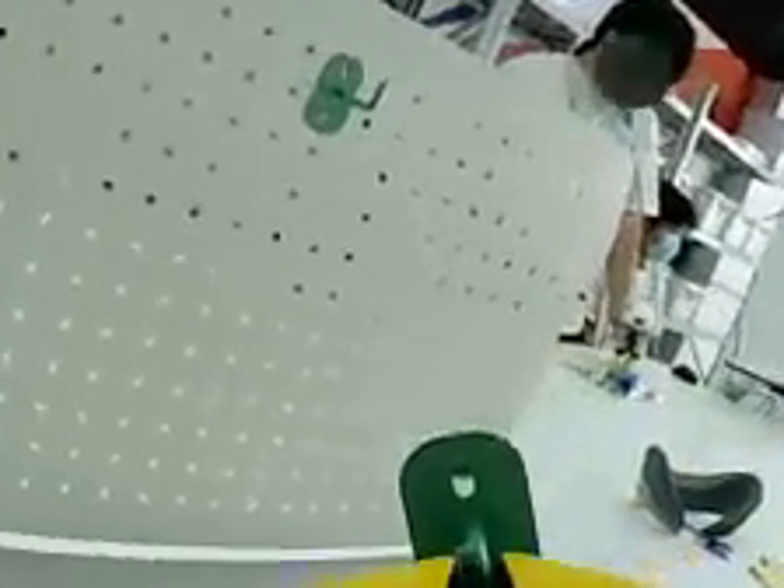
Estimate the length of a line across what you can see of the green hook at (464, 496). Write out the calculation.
True size ≈ 2.5 cm
Endpoints: (400, 501), (529, 491)
Size in pixels = √((529 - 400)² + (501 - 491)²) = 129 px
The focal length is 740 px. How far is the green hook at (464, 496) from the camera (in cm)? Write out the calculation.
Distance from the camera = focal length × true size / size in pixels = 740 × 2.5 / 129 = 14.3 cm
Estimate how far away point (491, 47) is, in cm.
271.0
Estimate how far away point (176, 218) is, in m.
0.363
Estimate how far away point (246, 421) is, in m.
0.428
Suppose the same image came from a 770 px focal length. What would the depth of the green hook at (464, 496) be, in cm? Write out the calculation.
Distance from the camera = focal length × true size / size in pixels = 770 × 2.5 / 129 = 14.9 cm
